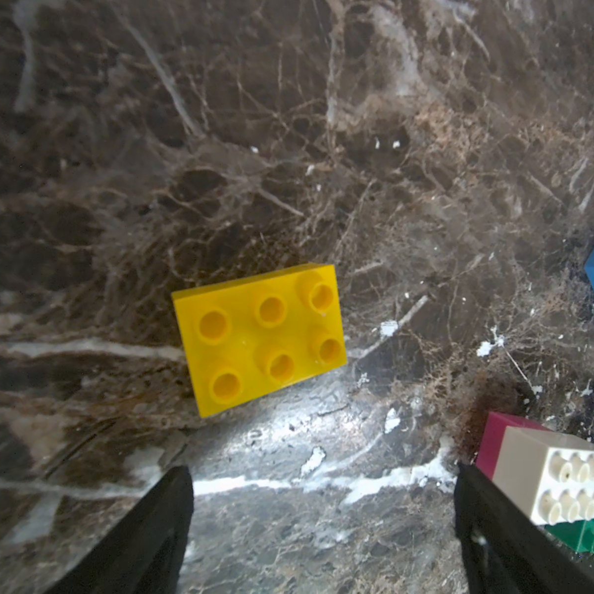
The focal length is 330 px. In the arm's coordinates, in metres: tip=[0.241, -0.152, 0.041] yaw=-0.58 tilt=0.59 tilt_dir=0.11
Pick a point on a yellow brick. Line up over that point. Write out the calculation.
Yellow brick: at (262, 326)
Where the gripper would land: (281, 432)
Offset right in the picture ≈ -0.013 m
Offset up in the picture ≈ 0.042 m
Picture right, in the arm's axes = (cos(yaw), sin(yaw)) = (cos(-0.58), sin(-0.58)) = (0.836, -0.548)
Picture up, in the arm's axes = (-sin(yaw), cos(yaw)) = (0.548, 0.836)
Move = offset right × picture right + offset up × picture up = -0.013 × (0.836, -0.548) + 0.042 × (0.548, 0.836) = (0.012, 0.042) m
New position = tip + move = (0.241, -0.152) + (0.012, 0.042) = (0.253, -0.110) m
Distance to move = √(0.012² + 0.042²) = 0.044 m
Lined up to begin with (within 0.02 m)? 0.044 ≥ 0.02, so no
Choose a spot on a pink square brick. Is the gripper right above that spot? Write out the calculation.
Pink square brick: at (499, 421)
Where the gripper would land: (281, 432)
Offset right in the picture ≈ 0.109 m
Offset up in the picture ≈ -0.015 m (as if seen from straight overhead; perspective puts the point's pixel above the landing spot)
Picture right, in the arm's axes = (cos(yaw), sin(yaw)) = (cos(-0.58), sin(-0.58)) = (0.836, -0.548)
Picture up, in the arm's axes = (-sin(yaw), cos(yaw)) = (0.548, 0.836)
Move = offset right × picture right + offset up × picture up = 0.109 × (0.836, -0.548) + (-0.015) × (0.548, 0.836) = (0.083, -0.072) m
New position = tip + move = (0.241, -0.152) + (0.083, -0.072) = (0.324, -0.224) m
Distance to move = √(0.083² + (-0.072)²) = 0.110 m
Lined up (within 0.02 m)? 0.110 ≥ 0.02, so no
